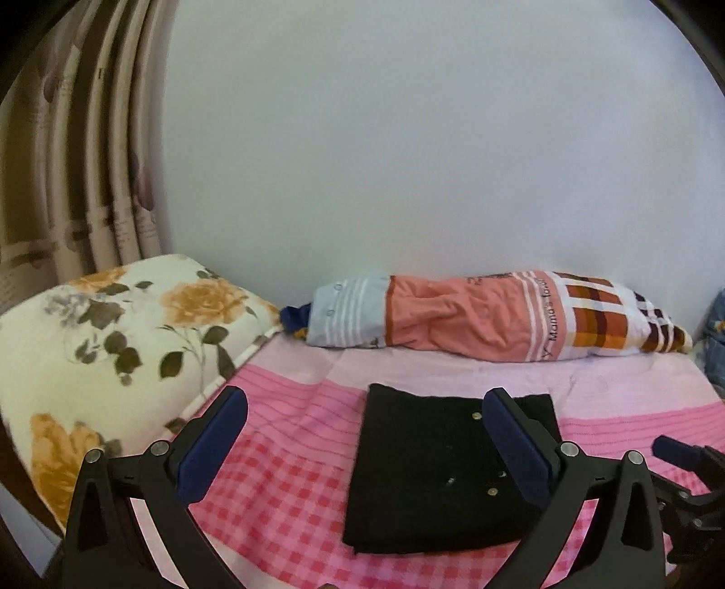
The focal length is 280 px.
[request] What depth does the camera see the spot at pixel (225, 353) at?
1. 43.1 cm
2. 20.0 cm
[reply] 1
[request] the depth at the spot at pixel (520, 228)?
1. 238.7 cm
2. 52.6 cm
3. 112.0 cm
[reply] 2
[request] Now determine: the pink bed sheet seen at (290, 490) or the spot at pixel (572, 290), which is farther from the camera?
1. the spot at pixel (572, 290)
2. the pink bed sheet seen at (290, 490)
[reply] 1
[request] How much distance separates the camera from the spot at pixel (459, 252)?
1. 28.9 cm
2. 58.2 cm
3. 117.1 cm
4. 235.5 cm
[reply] 2
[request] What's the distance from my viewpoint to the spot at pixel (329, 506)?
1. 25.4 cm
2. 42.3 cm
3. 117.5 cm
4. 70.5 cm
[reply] 1
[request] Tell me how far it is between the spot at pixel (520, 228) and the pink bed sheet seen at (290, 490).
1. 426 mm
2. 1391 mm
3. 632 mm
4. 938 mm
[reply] 3
